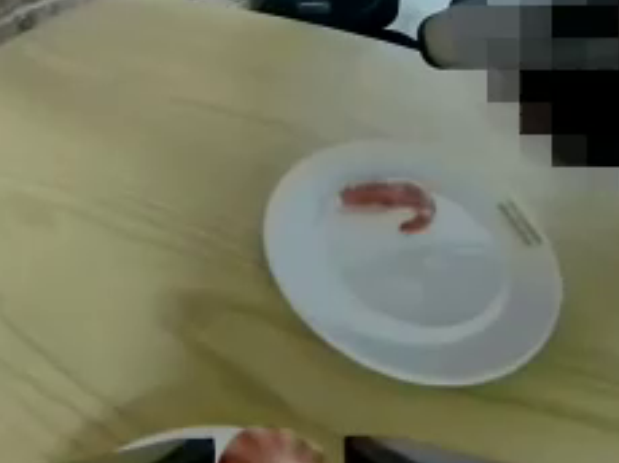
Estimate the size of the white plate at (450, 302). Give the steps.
Real size ≈ 15.2 cm
Edge pixels: (283, 181), (538, 347)
Size in pixels = √((538 - 283)² + (347 - 181)²) = 304 px
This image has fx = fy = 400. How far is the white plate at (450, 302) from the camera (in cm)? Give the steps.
Distance from the camera = focal length × real size / size in pixels = 400 × 15.2 / 304 = 20.0 cm
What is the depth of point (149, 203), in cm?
22.1
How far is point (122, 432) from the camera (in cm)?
14.1
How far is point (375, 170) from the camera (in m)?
0.236
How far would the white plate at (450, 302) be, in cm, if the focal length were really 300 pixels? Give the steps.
Distance from the camera = focal length × real size / size in pixels = 300 × 15.2 / 304 = 15.0 cm
